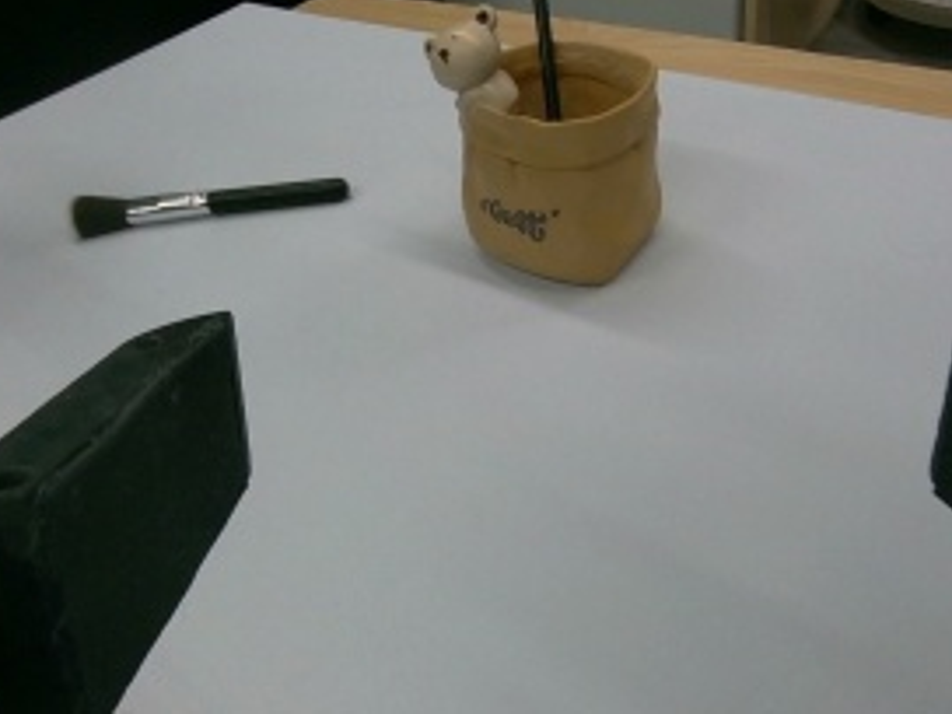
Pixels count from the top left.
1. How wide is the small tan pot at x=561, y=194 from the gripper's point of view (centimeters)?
Maybe 7.4 cm.
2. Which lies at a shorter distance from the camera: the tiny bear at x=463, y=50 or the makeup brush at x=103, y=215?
the tiny bear
